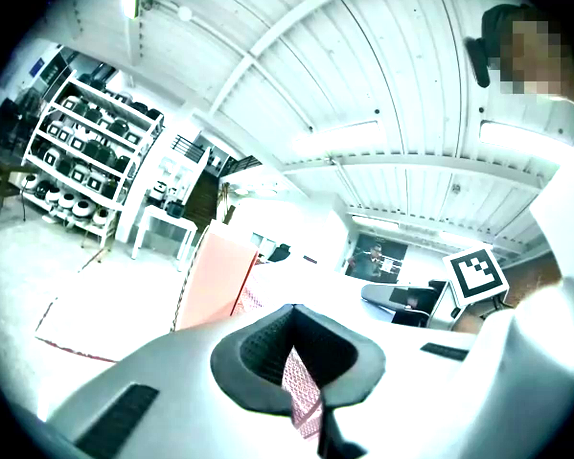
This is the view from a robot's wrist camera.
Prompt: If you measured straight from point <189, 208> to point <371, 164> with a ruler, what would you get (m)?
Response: About 5.53 meters.

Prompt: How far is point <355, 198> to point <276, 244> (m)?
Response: About 2.61 meters.

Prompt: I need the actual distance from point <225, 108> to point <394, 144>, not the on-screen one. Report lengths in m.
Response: About 2.93 meters.

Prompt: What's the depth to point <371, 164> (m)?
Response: About 1.93 meters.

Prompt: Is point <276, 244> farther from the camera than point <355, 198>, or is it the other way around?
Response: Point <276, 244>.

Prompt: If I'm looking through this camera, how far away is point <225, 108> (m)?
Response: About 2.18 meters.

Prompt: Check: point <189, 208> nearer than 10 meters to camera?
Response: Yep.

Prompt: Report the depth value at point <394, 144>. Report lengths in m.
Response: About 1.56 meters.

